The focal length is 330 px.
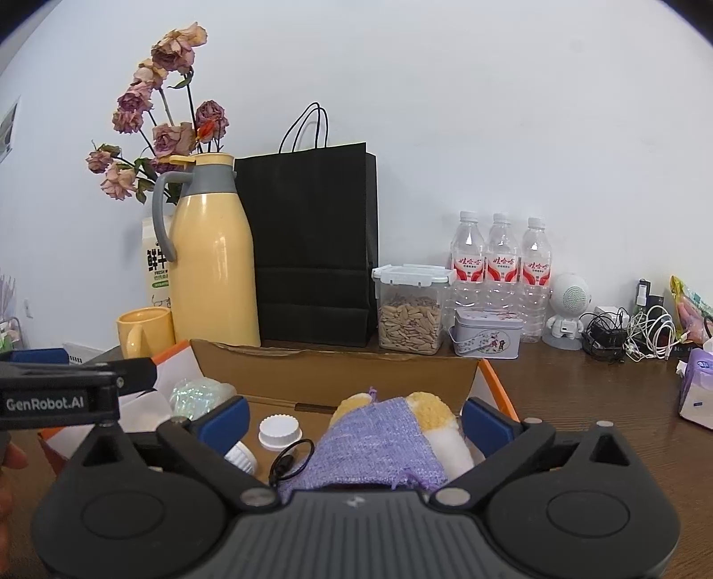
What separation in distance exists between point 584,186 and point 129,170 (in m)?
0.86

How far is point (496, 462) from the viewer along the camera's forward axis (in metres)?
0.07

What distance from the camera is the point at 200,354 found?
35.7cm

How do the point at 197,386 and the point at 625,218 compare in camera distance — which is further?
the point at 625,218

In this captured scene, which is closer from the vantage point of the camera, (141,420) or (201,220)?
(141,420)

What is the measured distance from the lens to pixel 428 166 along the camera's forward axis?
0.55 meters

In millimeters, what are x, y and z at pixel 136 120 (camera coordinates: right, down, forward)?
(-436, -398, 455)

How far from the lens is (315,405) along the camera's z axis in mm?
352

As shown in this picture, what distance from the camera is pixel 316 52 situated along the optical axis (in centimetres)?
51.7

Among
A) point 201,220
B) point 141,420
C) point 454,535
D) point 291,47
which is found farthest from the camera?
point 291,47

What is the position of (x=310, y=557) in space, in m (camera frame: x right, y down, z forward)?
(-0.007, 0.036, 0.041)

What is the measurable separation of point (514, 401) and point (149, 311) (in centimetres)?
56.9

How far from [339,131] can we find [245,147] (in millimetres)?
206

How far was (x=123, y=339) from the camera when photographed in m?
0.41

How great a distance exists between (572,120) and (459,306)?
45.5 cm

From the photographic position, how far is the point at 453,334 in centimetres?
52.1

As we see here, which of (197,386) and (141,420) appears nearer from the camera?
(141,420)

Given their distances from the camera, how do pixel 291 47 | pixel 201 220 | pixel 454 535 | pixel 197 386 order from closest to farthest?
pixel 454 535
pixel 197 386
pixel 201 220
pixel 291 47

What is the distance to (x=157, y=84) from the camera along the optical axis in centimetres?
41.1

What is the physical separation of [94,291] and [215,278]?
29.62 inches

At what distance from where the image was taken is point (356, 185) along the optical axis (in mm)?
477

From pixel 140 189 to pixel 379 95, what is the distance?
48.9 centimetres

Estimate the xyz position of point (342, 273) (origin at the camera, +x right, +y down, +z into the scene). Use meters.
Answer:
(-0.024, -0.076, 0.524)
